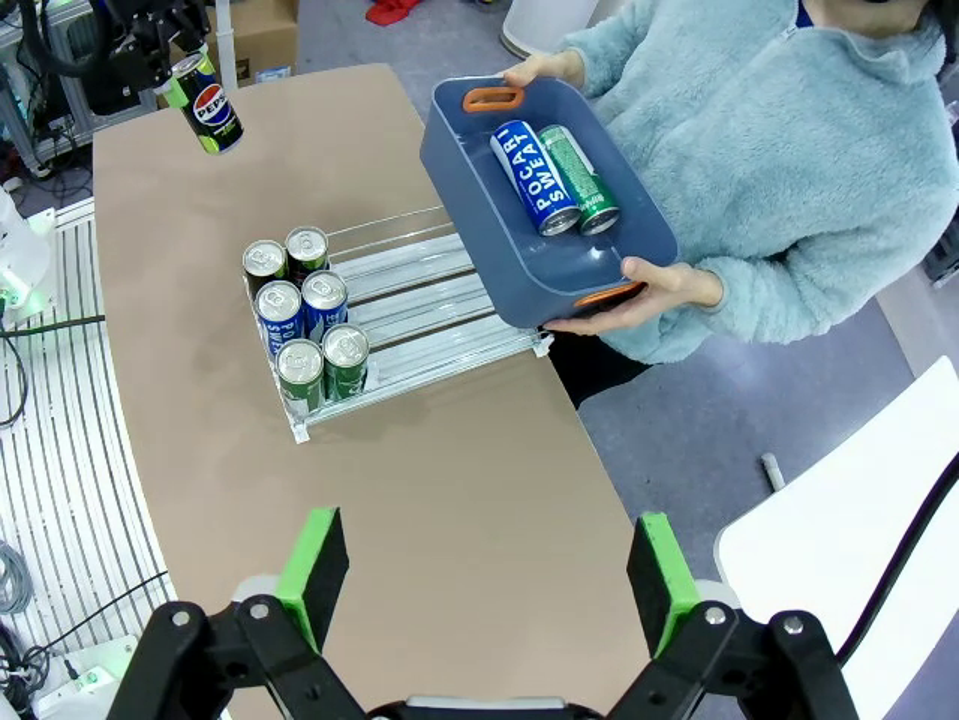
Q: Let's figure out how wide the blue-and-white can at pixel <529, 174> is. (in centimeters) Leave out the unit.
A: 5.1
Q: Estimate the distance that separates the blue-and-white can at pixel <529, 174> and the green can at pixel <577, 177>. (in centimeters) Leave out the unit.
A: 5.4
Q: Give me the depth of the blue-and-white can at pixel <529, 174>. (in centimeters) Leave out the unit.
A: 56.8
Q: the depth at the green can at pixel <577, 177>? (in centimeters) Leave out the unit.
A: 56.9
